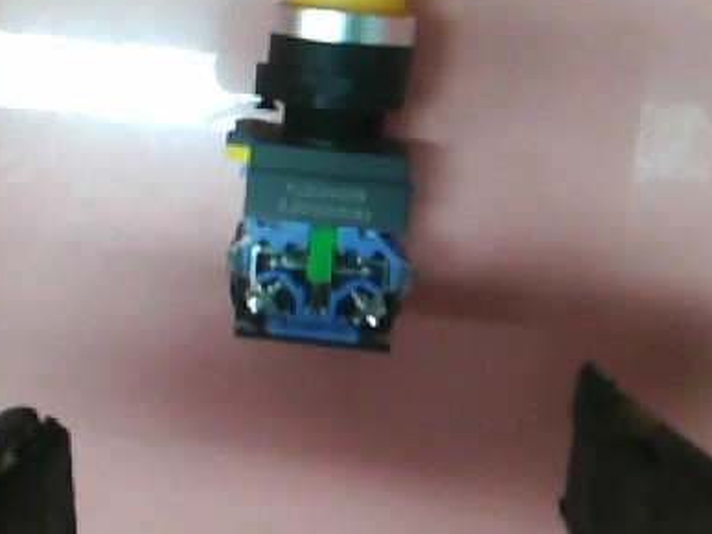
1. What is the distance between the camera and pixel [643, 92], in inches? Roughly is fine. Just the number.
8
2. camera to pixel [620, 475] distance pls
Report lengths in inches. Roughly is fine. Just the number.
4
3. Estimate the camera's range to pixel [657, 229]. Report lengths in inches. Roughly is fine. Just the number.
9
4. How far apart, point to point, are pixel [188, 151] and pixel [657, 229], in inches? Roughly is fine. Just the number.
4
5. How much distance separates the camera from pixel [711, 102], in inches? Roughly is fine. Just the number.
9
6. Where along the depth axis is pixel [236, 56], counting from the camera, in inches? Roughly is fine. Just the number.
8
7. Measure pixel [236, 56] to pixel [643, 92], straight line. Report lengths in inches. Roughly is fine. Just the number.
4
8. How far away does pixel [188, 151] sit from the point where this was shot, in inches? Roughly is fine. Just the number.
8
